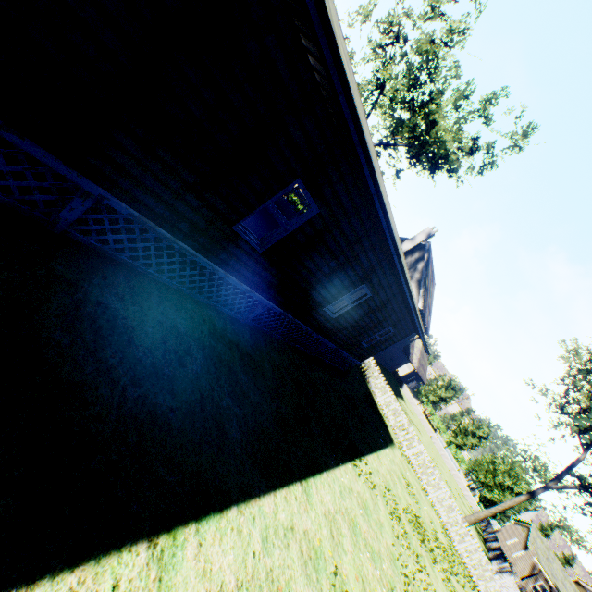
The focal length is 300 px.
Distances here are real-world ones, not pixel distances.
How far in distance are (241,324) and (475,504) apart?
4599 centimetres

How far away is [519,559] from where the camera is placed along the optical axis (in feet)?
122

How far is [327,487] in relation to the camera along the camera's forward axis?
7.63m

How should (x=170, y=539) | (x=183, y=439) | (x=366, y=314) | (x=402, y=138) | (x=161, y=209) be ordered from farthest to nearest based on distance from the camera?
(x=402, y=138)
(x=366, y=314)
(x=161, y=209)
(x=183, y=439)
(x=170, y=539)

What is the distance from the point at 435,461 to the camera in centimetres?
3156

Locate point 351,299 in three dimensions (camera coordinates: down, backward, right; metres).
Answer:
(0.20, -18.27, 3.40)

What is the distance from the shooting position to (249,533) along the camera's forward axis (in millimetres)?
4586

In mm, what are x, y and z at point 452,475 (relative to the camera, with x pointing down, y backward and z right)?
(24104, -39656, 21005)

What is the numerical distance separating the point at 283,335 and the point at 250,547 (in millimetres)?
6571

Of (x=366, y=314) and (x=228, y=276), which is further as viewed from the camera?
(x=366, y=314)

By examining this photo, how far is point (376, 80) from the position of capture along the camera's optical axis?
26.4 m

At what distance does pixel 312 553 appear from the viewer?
18.4ft

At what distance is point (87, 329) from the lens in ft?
13.5

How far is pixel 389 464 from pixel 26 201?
1620 cm

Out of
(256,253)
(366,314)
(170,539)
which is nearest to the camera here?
(170,539)

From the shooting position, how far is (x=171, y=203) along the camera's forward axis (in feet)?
16.1

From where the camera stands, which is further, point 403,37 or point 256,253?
point 403,37

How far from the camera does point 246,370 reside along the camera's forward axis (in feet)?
24.1

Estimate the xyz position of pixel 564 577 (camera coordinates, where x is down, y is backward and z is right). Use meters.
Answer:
(37.41, -39.31, 35.69)

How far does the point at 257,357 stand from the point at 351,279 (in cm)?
363

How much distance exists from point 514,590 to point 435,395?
2575 centimetres

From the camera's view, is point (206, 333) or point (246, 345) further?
point (246, 345)

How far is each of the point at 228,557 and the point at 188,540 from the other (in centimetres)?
77
